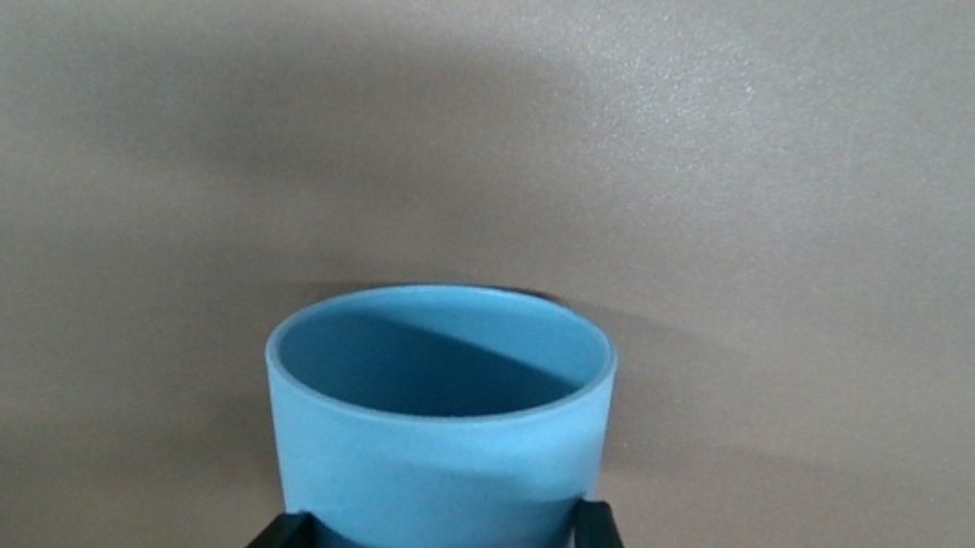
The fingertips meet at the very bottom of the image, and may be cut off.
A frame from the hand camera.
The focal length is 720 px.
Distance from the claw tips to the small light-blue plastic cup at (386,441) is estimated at 5 cm.
